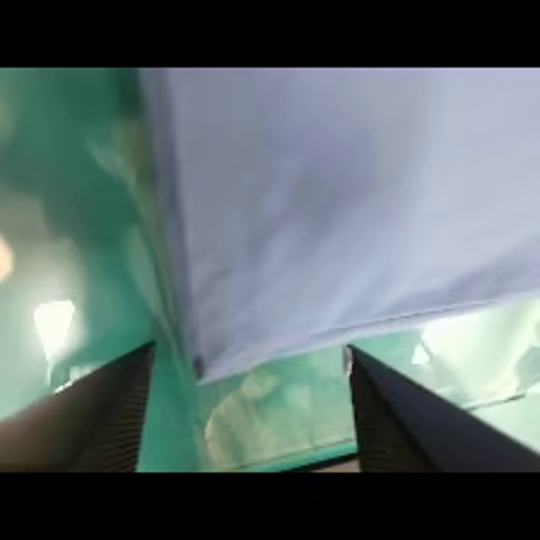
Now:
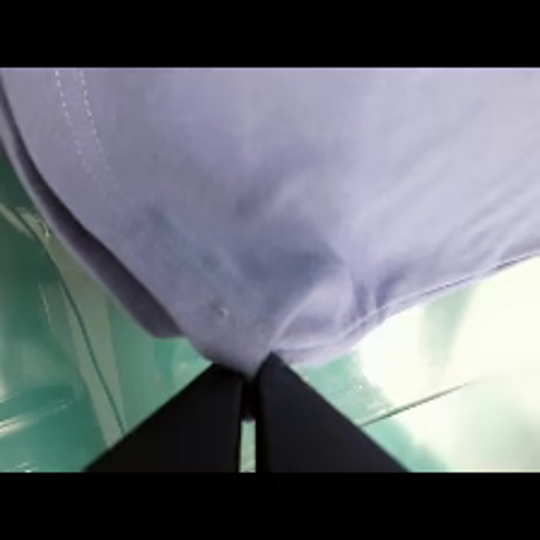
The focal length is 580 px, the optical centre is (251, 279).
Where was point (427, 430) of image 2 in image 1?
[517, 426]
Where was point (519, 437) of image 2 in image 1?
out of view
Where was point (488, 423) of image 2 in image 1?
out of view
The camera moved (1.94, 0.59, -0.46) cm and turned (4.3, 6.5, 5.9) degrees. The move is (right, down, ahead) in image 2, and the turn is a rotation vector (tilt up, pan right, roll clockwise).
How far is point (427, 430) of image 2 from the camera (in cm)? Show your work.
In image 1: (517, 426)
Lens distortion: small
Without the rotation = (517, 426) rotated by (-4.3, -6.5, -5.9) degrees = (461, 441)
Shift in x = 461 - 427 = 34 px
Pixels from centre = 461 - 251 = 210 px
Depth = (focal length * move right - pixels from centre * move ahead) / shift = (580 * 1.94 - 210 * (-0.46)) / 34 = (1125.2 - (-96.6)) / 34 = 1221.8 / 34 = 35.9 cm
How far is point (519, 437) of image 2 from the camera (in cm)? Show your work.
In image 1: out of view, so can't triangulate
Depth ~ 42.7 cm
